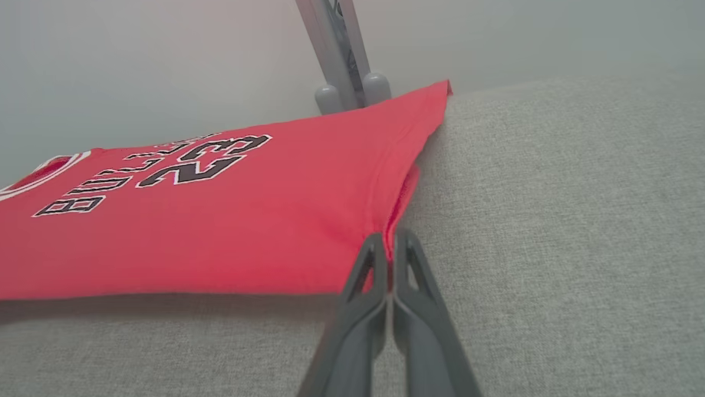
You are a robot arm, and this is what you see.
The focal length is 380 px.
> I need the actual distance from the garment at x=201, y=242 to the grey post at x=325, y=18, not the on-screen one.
41.0cm
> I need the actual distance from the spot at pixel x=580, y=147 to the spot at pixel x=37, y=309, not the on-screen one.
33.5cm
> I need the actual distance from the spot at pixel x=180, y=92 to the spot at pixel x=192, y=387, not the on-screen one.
53.1cm
